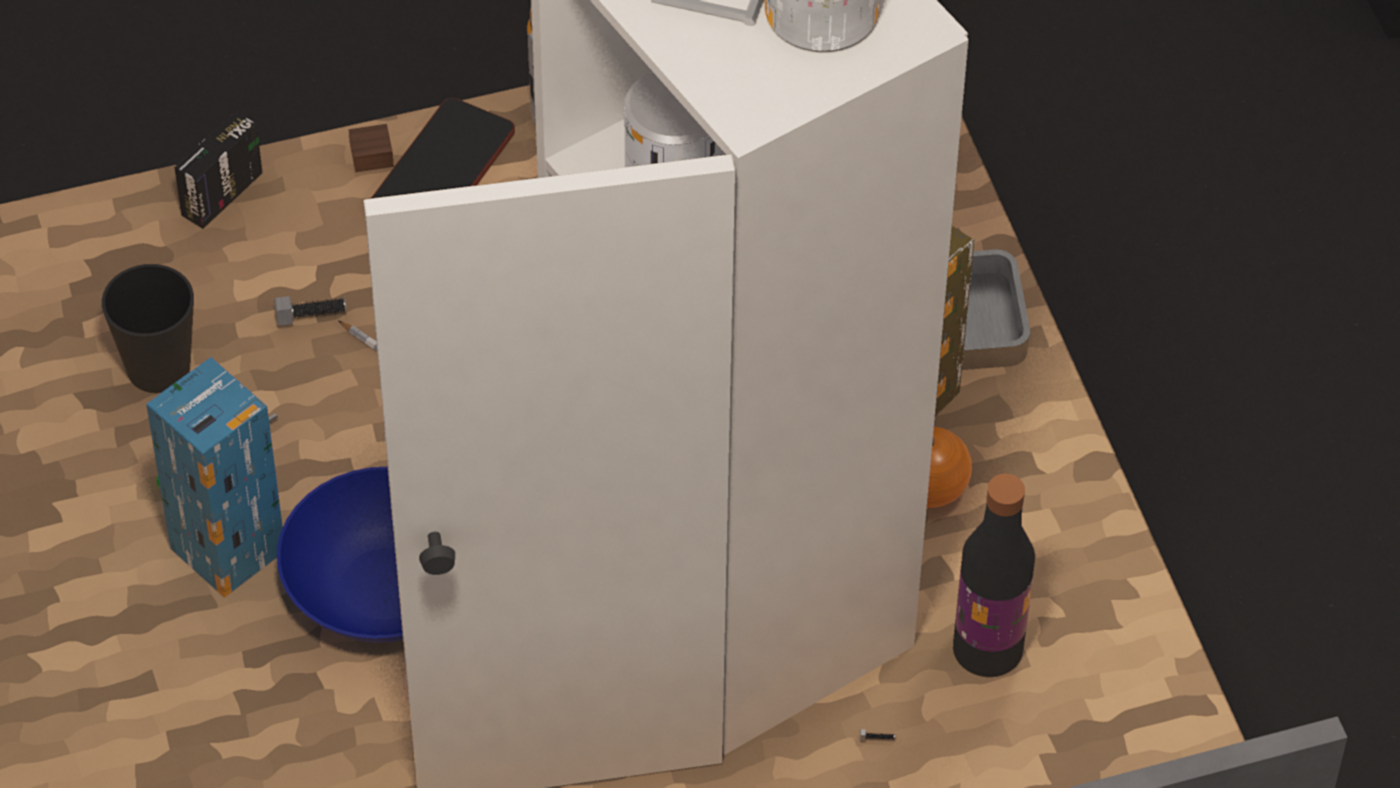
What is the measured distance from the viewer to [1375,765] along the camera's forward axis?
4.427 metres

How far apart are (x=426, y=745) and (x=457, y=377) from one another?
0.483 metres

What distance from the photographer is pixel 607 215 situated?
2823 mm

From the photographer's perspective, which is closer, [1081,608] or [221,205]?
[1081,608]

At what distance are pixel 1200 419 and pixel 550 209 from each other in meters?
2.017

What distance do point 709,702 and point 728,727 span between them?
63 millimetres

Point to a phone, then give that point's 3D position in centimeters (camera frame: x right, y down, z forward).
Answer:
[449, 151], at (-23.1, -22.4, 380.5)

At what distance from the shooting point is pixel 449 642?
3.207m

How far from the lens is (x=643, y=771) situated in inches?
134.13

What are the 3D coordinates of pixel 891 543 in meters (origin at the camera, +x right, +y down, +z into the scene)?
(0.155, 0.121, 3.337)

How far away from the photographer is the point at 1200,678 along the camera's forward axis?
3474mm

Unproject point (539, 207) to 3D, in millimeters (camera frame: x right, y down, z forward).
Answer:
(-109, -127, 2804)

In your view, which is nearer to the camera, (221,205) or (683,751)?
(683,751)

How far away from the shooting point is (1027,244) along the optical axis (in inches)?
191.13

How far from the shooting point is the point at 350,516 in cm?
354.3

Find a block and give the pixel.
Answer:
[371, 148]

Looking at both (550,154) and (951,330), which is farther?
(951,330)

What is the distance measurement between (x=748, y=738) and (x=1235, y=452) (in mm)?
1385

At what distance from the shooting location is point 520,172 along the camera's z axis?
380.1cm
